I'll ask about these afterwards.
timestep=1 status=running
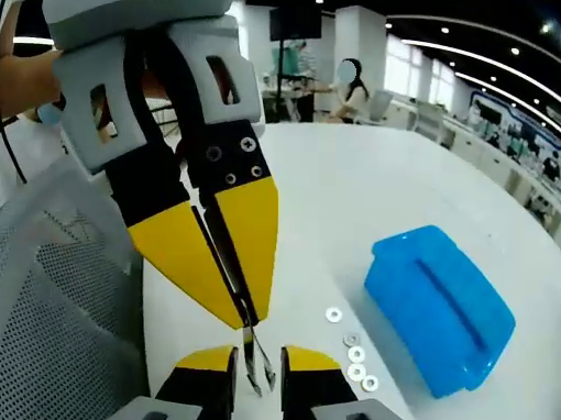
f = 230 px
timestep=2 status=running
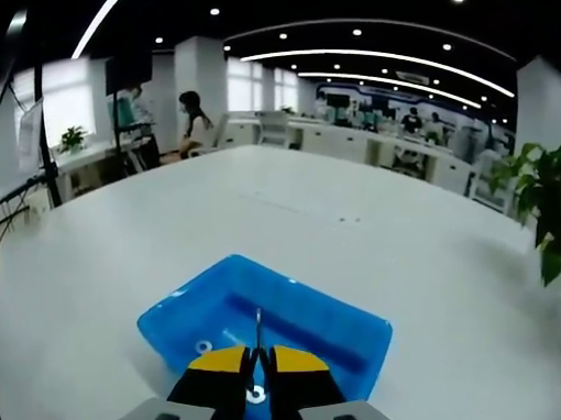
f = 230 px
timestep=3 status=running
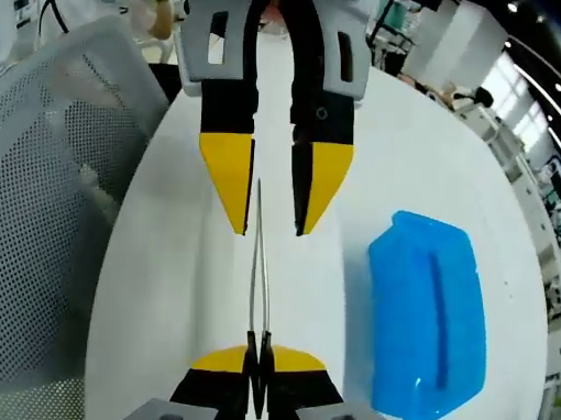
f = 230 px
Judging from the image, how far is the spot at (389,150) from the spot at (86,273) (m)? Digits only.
0.400
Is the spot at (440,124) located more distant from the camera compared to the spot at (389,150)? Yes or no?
Yes
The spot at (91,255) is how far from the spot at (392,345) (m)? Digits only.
0.261
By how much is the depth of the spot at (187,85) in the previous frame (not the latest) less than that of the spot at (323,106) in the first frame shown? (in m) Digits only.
0.948
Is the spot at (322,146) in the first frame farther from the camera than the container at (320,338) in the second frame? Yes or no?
Yes
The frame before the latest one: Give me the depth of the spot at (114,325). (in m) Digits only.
0.174
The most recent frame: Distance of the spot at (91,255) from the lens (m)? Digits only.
0.155
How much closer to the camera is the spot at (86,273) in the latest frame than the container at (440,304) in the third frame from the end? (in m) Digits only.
0.058
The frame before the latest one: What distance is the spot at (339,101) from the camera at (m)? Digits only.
4.979
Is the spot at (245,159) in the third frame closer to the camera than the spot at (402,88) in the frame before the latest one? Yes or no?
Yes
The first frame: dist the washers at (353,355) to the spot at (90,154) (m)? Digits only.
0.217
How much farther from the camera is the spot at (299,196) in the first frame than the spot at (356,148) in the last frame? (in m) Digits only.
0.081
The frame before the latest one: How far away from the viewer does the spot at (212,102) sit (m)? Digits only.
3.894
